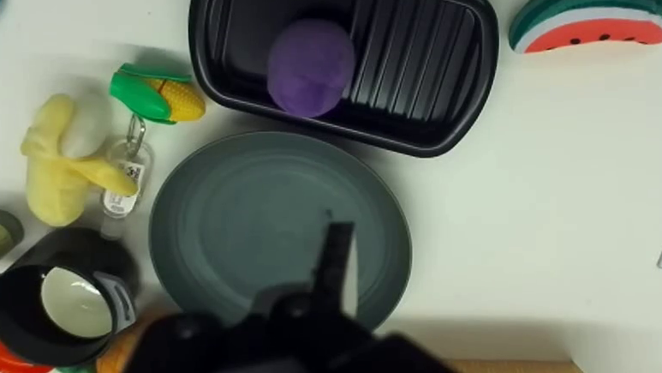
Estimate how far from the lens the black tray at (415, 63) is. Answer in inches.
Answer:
Roughly 21.1in.
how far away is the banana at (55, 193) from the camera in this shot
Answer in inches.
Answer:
Roughly 22.6in.
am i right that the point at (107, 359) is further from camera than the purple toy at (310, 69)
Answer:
Yes.
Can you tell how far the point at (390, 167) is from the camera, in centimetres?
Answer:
Roughly 59.4cm.
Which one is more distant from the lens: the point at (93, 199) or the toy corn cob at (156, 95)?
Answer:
The point at (93, 199).
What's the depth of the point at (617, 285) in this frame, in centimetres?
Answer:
Roughly 62.1cm.
